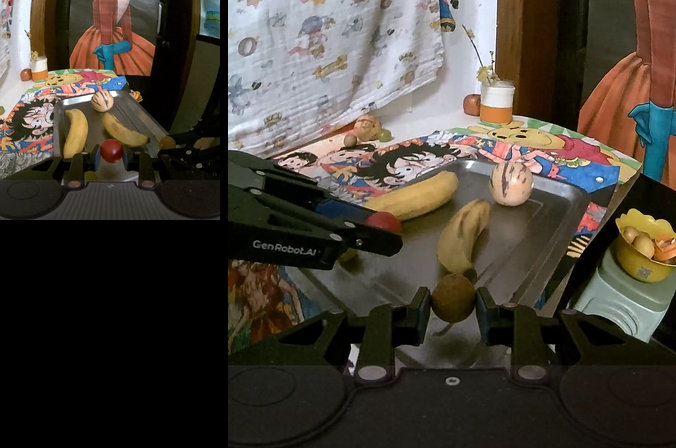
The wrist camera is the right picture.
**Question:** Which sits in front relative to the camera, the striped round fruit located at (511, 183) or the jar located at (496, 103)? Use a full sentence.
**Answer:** Of the striped round fruit located at (511, 183) and the jar located at (496, 103), the lower depth value goes to the striped round fruit.

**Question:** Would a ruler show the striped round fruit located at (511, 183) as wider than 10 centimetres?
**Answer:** no

